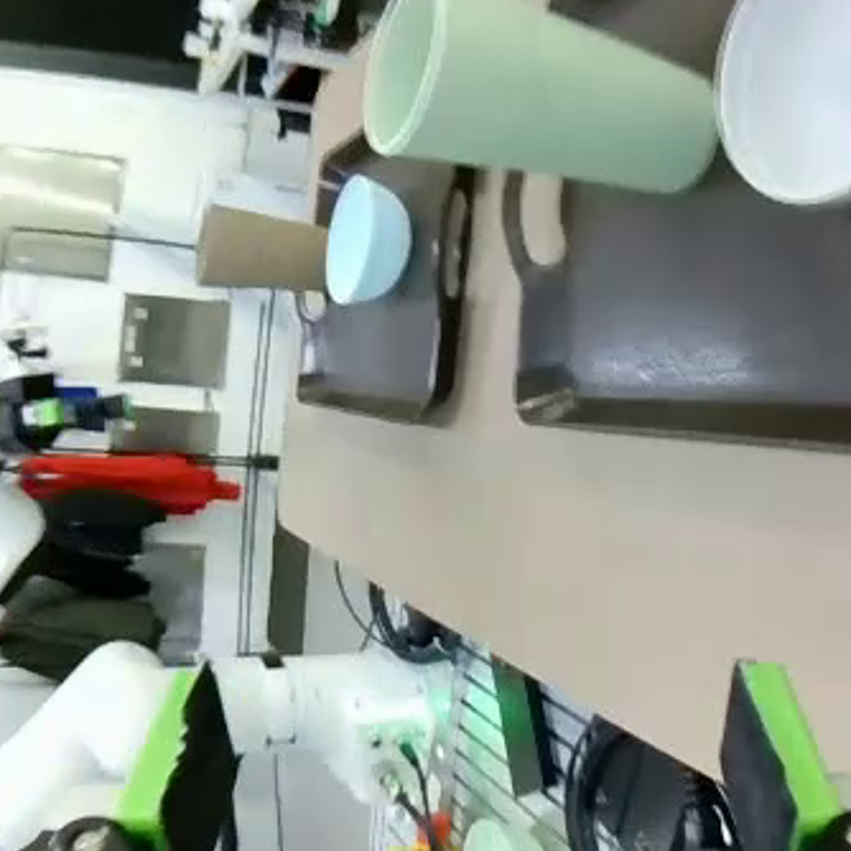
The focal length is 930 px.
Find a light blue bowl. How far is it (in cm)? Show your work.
Position in the image: (368, 238)
Endpoints: (369, 179), (369, 299)
Size in the image = 299 − 179 = 120 px
Actual size ≈ 10.2 cm
Depth = focal length × actual size ÷ size in the image = 930 × 10.2 ÷ 120 = 79.0 cm
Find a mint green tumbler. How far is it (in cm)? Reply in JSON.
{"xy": [482, 80], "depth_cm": 36.9}
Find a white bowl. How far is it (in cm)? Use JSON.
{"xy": [844, 59], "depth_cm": 34.6}
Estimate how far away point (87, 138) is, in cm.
412.9
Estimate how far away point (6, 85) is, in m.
3.936
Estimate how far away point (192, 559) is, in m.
4.652
